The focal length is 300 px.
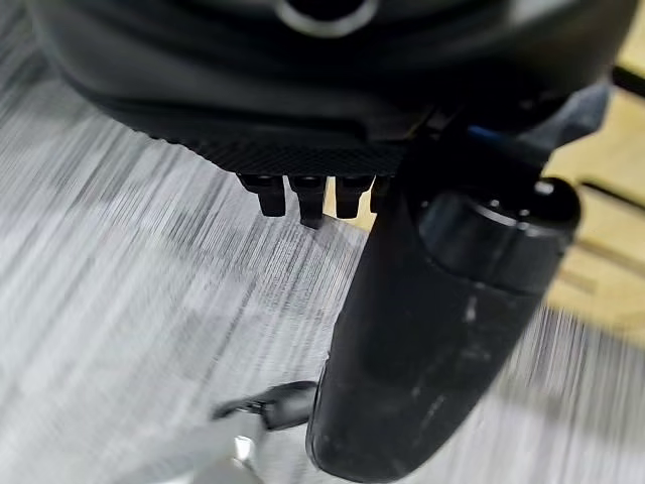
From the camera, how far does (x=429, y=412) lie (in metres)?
0.067

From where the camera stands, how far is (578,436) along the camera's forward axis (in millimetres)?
631

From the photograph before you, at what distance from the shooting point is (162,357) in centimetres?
57.6

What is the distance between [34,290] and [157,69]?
77.6 centimetres

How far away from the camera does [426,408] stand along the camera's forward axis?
0.067 m

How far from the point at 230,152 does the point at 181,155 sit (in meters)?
0.714

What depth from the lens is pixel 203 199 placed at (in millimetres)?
660

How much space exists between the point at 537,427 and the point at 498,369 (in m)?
0.752

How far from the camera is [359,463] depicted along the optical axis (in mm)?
82

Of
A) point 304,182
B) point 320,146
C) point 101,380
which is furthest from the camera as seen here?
point 101,380

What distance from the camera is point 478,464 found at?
1.948ft

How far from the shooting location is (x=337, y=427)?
0.080m

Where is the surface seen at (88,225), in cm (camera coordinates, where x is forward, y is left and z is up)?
(62.5, 50.7, 6.0)

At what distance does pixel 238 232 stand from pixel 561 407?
77.2 centimetres

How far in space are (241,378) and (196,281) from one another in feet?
0.687

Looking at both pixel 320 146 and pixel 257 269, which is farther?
pixel 257 269

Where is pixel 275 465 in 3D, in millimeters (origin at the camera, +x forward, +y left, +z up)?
(539, 108, -369)

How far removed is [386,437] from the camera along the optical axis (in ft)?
0.244

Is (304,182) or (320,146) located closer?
(320,146)

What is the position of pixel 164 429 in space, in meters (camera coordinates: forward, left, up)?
(0.545, 0.306, -0.309)

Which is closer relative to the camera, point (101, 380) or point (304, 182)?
point (304, 182)

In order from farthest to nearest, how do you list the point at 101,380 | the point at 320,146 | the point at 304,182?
the point at 101,380, the point at 304,182, the point at 320,146

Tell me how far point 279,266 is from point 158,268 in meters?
0.238
